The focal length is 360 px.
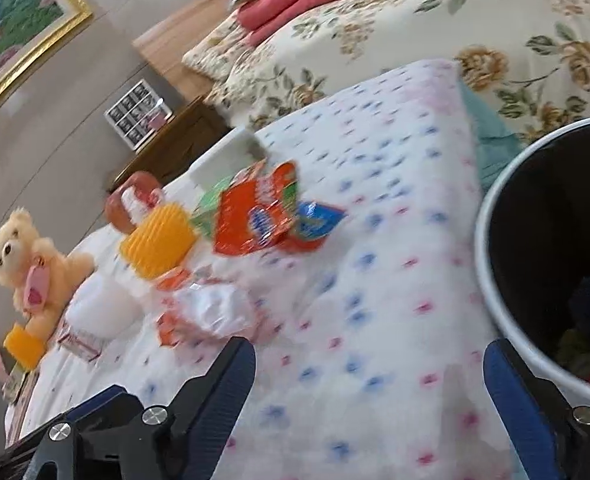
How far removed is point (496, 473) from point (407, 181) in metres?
0.172

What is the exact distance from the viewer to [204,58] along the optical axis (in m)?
1.519

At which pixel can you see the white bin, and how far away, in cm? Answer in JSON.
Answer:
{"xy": [512, 313], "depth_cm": 15.3}

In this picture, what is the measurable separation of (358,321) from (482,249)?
0.076 meters

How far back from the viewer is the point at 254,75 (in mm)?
1248

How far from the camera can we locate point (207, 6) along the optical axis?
64.62 inches

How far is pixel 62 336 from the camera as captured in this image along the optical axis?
33.0 centimetres

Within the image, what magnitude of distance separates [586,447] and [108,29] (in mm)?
2044

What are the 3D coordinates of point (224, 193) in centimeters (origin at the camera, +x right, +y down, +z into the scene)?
(-4.6, -2.9, 22.9)

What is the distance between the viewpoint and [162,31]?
151.9cm

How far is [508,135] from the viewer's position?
0.406m

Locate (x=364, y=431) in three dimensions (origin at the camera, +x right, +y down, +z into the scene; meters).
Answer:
(0.025, 0.077, 0.130)

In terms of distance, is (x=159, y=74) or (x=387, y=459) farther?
(x=159, y=74)

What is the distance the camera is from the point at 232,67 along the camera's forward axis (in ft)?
4.912

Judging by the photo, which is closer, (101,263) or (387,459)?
(387,459)

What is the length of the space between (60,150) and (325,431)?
5.872 ft

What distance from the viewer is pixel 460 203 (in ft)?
0.648

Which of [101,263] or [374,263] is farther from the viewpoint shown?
[101,263]
